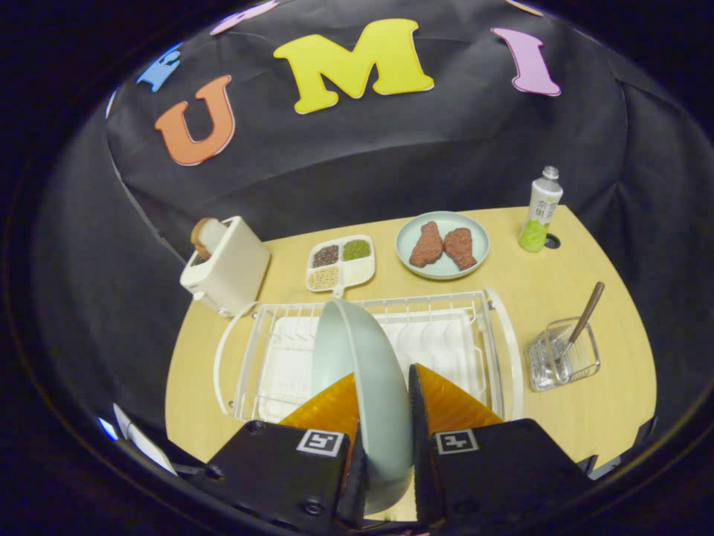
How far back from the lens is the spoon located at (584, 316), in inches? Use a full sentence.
The spoon located at (584, 316) is at a depth of 7.3 inches.
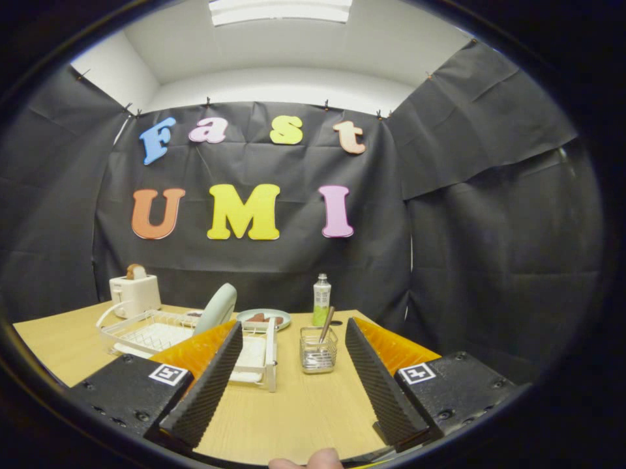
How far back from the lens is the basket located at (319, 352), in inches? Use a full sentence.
The basket located at (319, 352) is at a depth of 14.4 inches.
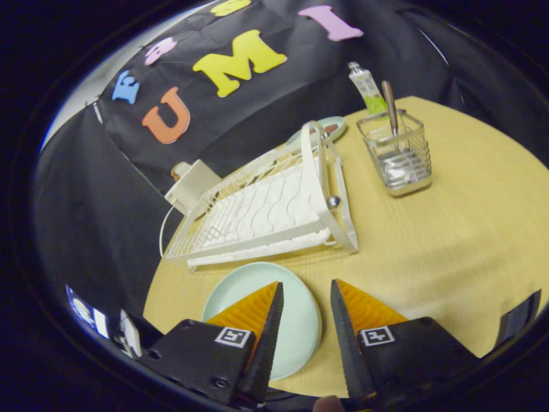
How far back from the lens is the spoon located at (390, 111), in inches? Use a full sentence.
The spoon located at (390, 111) is at a depth of 7.0 inches.
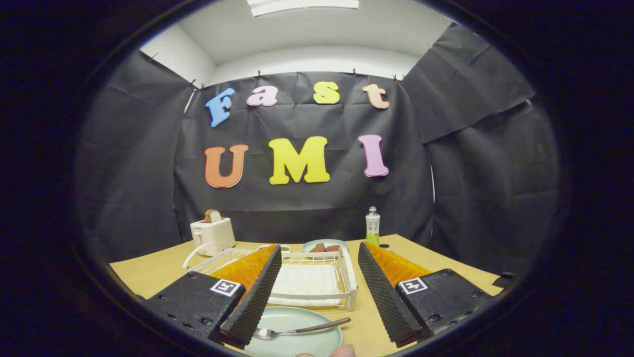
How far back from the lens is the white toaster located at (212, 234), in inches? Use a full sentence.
The white toaster located at (212, 234) is at a depth of 20.2 inches.
